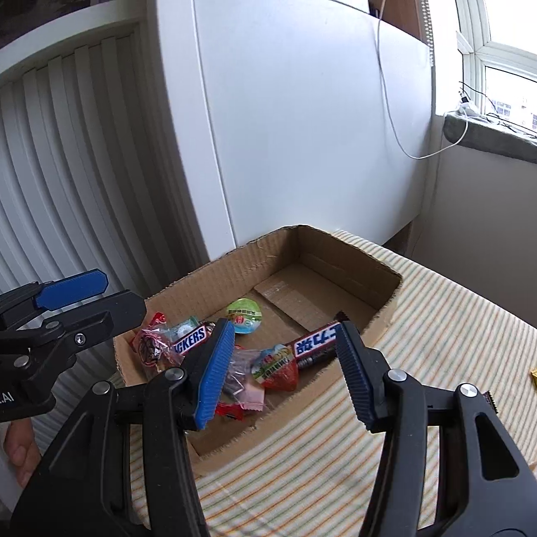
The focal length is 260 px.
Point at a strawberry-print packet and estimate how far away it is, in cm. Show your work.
Pixel: (277, 366)
Edge pixels: (251, 368), (298, 368)
Span in the image = 298 − 251 = 47 px
True span ≈ 4.1 cm
Distance from the camera = focal length × true span / span in the image = 260 × 4.1 / 47 = 22.7 cm
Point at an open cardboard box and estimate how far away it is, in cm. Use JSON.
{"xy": [323, 248], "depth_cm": 30.7}
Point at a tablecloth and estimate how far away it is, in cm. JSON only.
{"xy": [447, 331], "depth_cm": 23.6}
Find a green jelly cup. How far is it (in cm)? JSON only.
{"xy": [244, 316], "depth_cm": 26.0}
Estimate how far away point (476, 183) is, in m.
0.504
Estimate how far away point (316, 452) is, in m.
0.162
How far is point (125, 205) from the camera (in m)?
0.304
